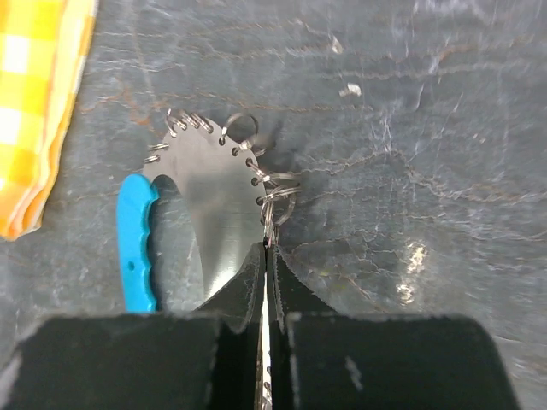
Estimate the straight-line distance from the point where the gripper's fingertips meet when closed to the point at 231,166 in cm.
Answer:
5.8

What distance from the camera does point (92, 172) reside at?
0.232m

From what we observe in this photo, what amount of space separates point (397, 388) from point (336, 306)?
162 millimetres

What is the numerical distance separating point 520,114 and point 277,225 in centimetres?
13.0

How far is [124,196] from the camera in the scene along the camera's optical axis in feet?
0.695

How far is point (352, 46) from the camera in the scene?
17.6cm

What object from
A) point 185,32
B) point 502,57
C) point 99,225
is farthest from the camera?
point 99,225

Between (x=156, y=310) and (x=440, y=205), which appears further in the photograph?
(x=156, y=310)

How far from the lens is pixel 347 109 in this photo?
0.178 metres

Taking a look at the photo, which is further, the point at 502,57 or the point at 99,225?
the point at 99,225

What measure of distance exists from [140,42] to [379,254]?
19.8 cm

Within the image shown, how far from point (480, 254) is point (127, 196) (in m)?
0.201

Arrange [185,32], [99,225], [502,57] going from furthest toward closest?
[99,225]
[185,32]
[502,57]

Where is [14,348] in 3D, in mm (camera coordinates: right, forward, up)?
(-205, 263, -113)

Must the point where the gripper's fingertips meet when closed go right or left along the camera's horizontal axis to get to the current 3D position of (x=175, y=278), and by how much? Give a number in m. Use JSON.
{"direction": "left", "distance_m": 0.060}

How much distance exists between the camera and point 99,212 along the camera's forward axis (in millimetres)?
231

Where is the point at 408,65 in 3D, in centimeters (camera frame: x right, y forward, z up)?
(6.9, 16.8, 7.1)

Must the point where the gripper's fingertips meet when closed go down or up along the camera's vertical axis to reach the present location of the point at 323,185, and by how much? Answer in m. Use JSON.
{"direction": "up", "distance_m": 0.032}

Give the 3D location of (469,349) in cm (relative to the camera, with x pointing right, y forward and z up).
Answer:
(1.9, 3.2, -1.4)

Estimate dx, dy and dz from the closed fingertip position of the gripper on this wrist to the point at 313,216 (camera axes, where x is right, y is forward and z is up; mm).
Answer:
(25, 37, 15)

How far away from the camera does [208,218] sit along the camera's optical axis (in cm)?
20.0

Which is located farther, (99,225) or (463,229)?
(99,225)

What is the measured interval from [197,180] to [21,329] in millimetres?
199

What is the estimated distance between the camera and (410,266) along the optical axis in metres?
0.172

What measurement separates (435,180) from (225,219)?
0.114 metres

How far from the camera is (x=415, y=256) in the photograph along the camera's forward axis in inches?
6.75

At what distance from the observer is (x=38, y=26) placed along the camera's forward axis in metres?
0.234
